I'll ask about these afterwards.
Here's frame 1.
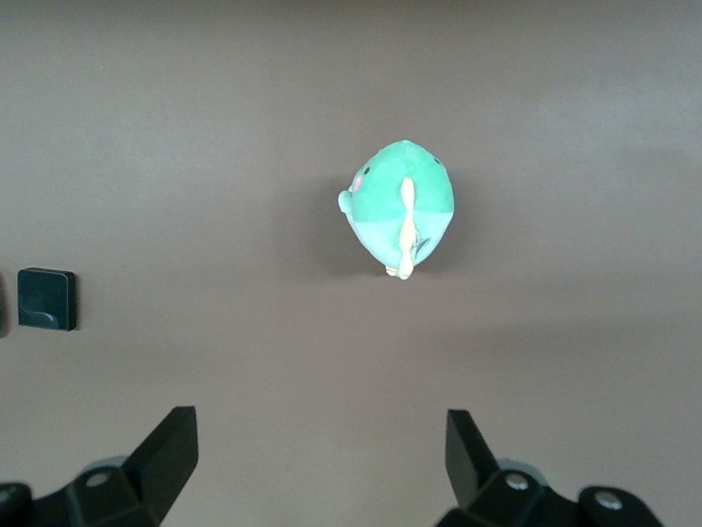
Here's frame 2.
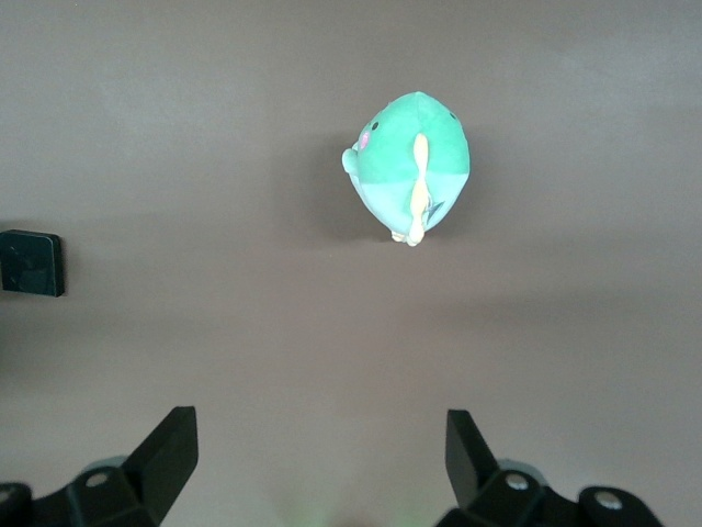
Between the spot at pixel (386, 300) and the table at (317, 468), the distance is 29cm.
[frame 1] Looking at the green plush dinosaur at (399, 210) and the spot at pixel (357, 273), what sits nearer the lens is the green plush dinosaur at (399, 210).
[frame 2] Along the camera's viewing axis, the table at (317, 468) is 64cm out.
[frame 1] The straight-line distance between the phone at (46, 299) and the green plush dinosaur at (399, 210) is 52cm.
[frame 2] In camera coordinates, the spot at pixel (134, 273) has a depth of 57cm.
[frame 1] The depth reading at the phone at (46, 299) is 59cm.
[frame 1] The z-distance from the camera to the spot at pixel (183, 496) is 65cm.
